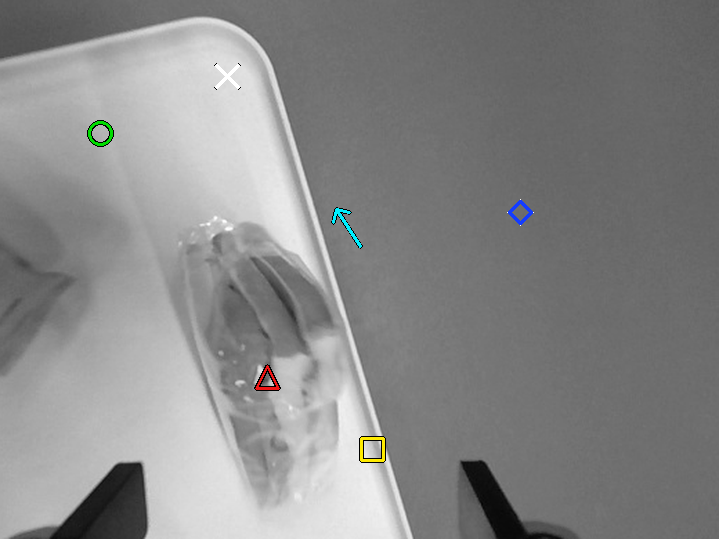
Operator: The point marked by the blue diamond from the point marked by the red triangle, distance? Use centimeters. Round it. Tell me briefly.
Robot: I get 19 centimetres.
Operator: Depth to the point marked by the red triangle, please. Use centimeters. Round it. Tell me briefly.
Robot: 23 centimetres or so.
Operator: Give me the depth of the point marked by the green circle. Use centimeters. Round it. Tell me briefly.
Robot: 27 centimetres from the camera.
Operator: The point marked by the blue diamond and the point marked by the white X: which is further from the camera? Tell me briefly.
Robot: It's the point marked by the blue diamond.
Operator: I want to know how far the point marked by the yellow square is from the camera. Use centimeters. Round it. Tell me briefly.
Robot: Estimated at 31 centimetres.
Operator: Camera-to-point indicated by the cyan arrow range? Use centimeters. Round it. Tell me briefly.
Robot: Around 30 centimetres.
